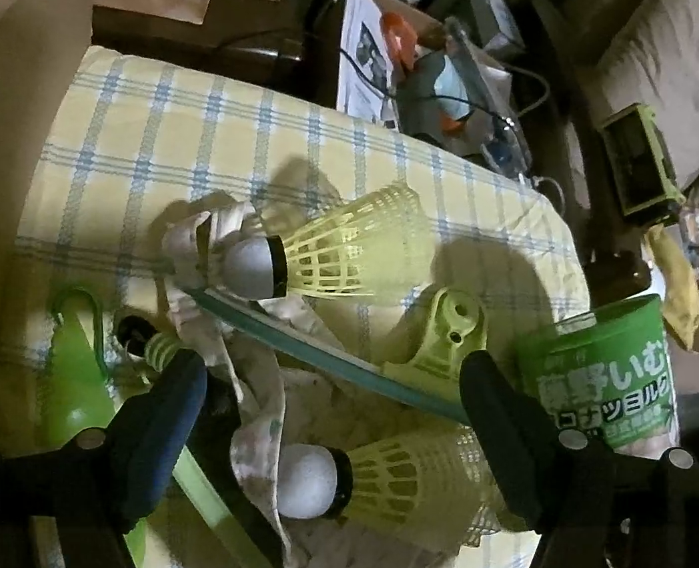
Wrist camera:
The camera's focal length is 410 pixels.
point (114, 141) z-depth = 16.5cm
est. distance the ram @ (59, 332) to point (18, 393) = Not in frame
